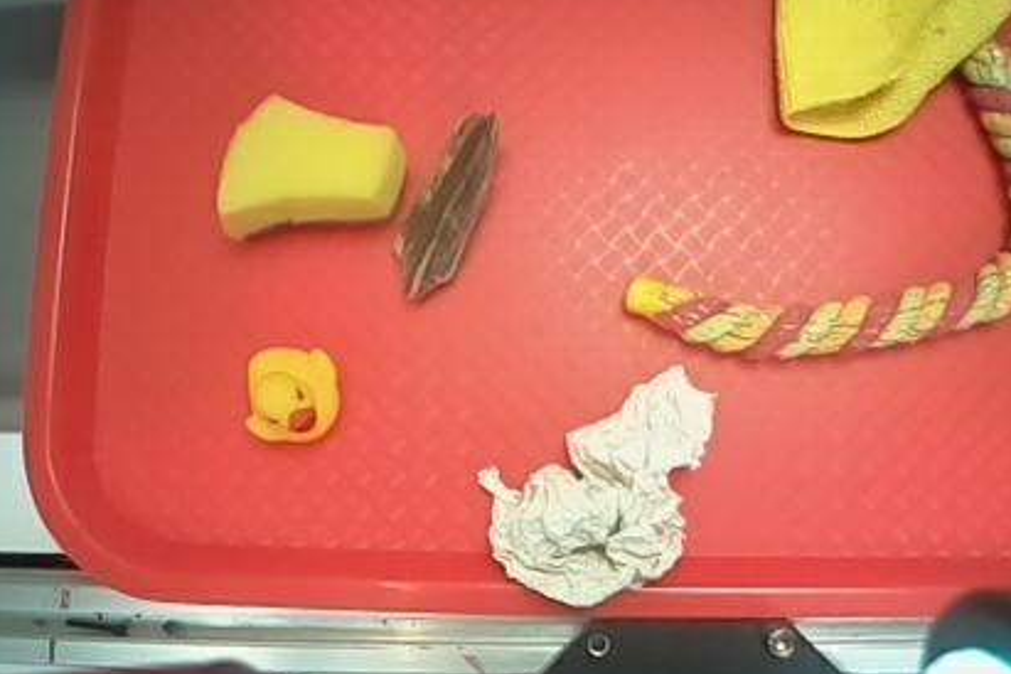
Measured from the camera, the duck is 10.8 inches away.
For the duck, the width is 1.2 inches.
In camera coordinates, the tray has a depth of 11.7 inches.
